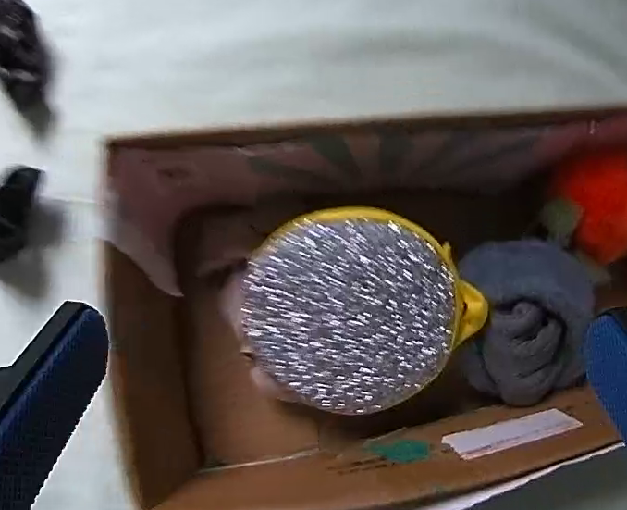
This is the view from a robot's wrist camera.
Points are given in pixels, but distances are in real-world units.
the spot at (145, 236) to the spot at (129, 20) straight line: 16 cm.
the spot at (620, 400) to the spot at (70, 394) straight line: 10 cm.
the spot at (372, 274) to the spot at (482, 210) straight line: 11 cm.
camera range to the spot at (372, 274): 24 cm.
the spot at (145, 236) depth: 27 cm.
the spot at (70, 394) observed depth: 9 cm.
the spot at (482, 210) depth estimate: 32 cm.
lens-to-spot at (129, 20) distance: 33 cm.
